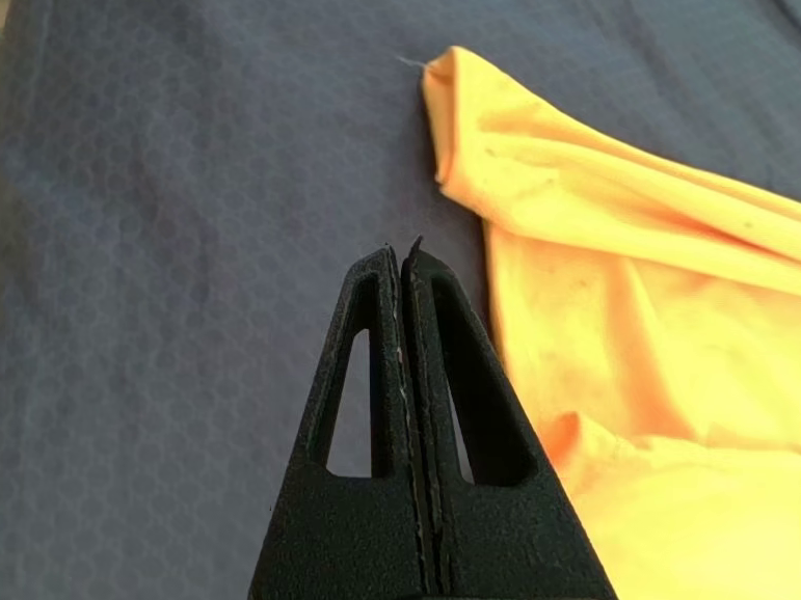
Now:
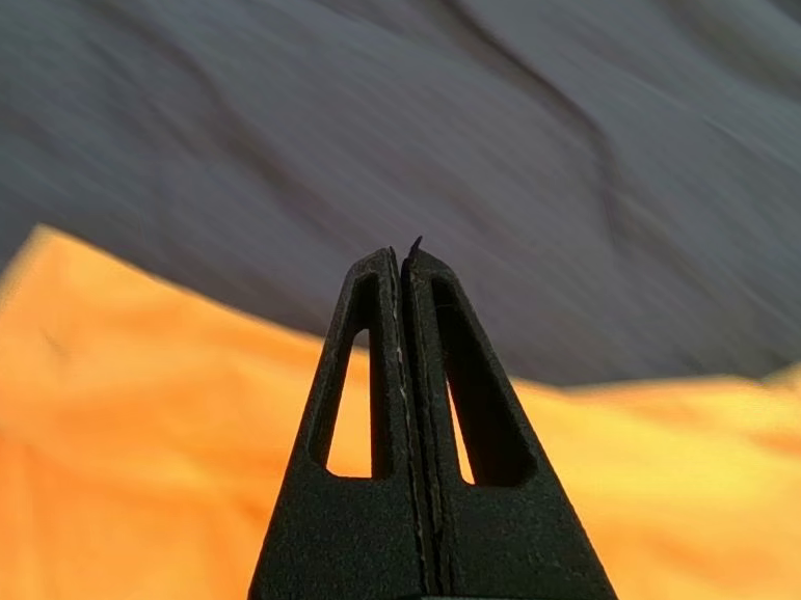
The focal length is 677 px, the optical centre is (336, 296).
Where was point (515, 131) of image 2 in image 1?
[800, 83]
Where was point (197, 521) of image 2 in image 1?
[604, 281]
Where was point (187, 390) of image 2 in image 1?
[610, 187]
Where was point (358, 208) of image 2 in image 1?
[703, 104]
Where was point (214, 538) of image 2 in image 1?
[613, 296]
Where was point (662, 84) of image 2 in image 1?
out of view
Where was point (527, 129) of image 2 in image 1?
out of view
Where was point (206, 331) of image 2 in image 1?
[619, 153]
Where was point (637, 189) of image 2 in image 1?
out of view
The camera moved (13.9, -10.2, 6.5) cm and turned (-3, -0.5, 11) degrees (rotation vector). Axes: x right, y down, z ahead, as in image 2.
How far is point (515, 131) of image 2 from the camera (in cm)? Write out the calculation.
Match in image 1: (800, 83)
Lens distortion: small
Without the rotation = (800, 83) rotated by (3, 0.5, -11) degrees = (765, -46)
Shift in x = 765 − 515 = 250 px
Pixels from centre = 765 − 336 = 429 px
Depth = (focal length × move right − pixels from centre × move ahead) / shift = (677 × 13.9 − 429 × 6.5) / 250 = (9410.3 − 2788.5) / 250 = 6621.8 / 250 = 26.5 cm
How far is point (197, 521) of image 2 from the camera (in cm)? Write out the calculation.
Match in image 1: (604, 281)
Lens distortion: small
Without the rotation = (604, 281) rotated by (3, 0.5, -11) degrees = (601, 194)
Shift in x = 601 − 197 = 404 px
Pixels from centre = 601 − 336 = 265 px
Depth = (focal length × move right − pixels from centre × move ahead) / shift = (677 × 13.9 − 265 × 6.5) / 404 = (9410.3 − 1722.5) / 404 = 7687.8 / 404 = 19.0 cm
